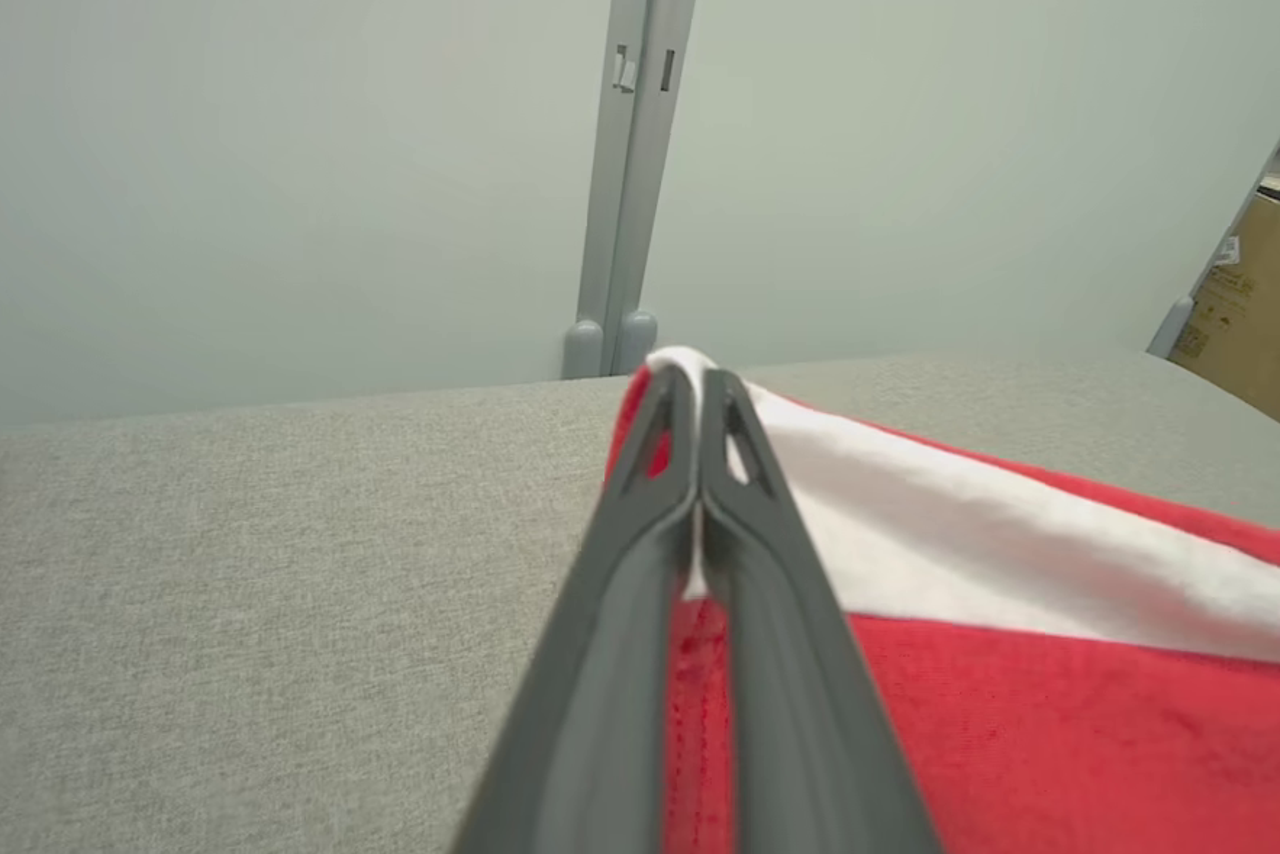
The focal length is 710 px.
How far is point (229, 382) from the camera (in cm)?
57.7
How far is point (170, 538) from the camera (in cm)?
24.8
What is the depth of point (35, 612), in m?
0.213
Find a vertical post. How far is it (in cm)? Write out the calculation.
Pixel: (642, 148)
Edges: (598, 111), (673, 121)
Span in pixels = sqrt((673 - 598)**2 + (121 - 111)**2) = 76 px
True span ~ 6.7 cm
Depth = focal length * true span / span in pixels = 710 * 6.7 / 76 = 62.6 cm
